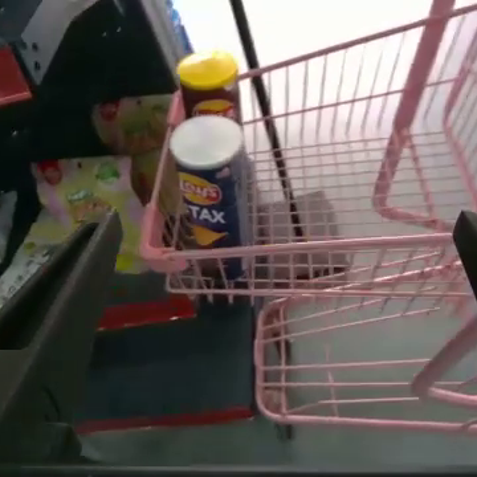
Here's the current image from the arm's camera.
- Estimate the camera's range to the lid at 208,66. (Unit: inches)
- 19 inches or so.
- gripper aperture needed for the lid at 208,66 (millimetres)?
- roughly 64 millimetres
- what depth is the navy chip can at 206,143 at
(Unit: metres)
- The navy chip can at 206,143 sits about 0.40 metres away.
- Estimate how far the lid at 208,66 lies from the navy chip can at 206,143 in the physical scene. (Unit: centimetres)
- I get 13 centimetres.
